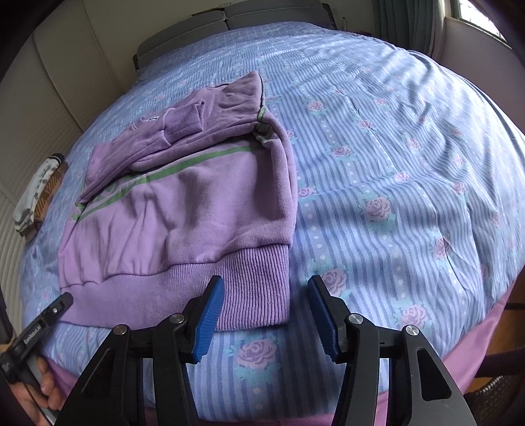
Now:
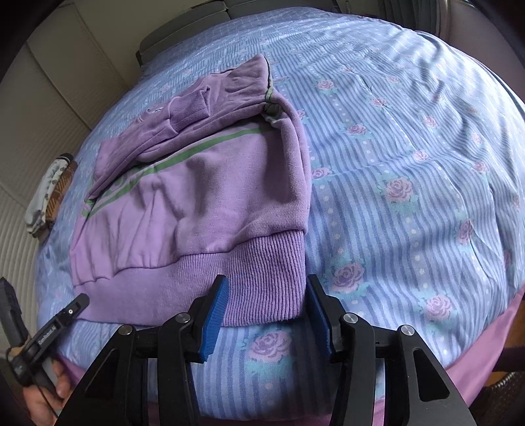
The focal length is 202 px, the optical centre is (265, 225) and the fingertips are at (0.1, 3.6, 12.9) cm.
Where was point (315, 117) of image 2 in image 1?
[304, 137]
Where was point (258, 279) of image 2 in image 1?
[244, 286]
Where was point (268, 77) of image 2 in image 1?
[261, 95]
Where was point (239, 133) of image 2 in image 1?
[230, 150]
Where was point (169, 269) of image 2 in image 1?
[159, 277]
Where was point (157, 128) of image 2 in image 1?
[151, 138]
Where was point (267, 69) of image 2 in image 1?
[260, 87]
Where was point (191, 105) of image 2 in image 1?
[186, 118]
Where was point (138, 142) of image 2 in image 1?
[132, 151]
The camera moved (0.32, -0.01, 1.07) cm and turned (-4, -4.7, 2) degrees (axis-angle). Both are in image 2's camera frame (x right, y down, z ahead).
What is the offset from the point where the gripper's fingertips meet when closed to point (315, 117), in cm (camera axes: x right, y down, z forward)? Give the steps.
Same point in image 1: (304, 137)
Lens distortion: too large to triangulate
Estimated depth ~ 18.4 cm
Right of the camera ~ 5.2 cm
Down from the camera ~ -11.2 cm
From the fingertips = (right, down, depth) - fingertips = (5.2, -11.2, 18.4) - (0.1, 3.6, 12.9) = (5.1, -14.8, 5.5) cm
If I closed now, would that point be between the fingertips? no
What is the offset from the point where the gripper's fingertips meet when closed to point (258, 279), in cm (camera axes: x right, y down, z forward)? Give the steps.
Same point in image 1: (244, 286)
Lens distortion: small
With the camera's turn undone = (244, 286) rotated by (4, 4.7, -2) degrees = (263, 271)
Parallax in y = 271 - 279 = -8 px, too small to triangulate
Estimated depth ~ 11.2 cm
Right of the camera = (x - centre x) * depth / focal length = (258 - 265) * 11.2 / 202 = -0.4 cm
Down from the camera = (y - centre y) * depth / focal length = (279 - 225) * 11.2 / 202 = 3.0 cm
From the fingertips = (right, down, depth) - fingertips = (-0.4, 3.0, 11.2) - (0.1, 3.6, 12.9) = (-0.5, -0.6, -1.7) cm
If I closed now, would that point be between the fingertips? maybe
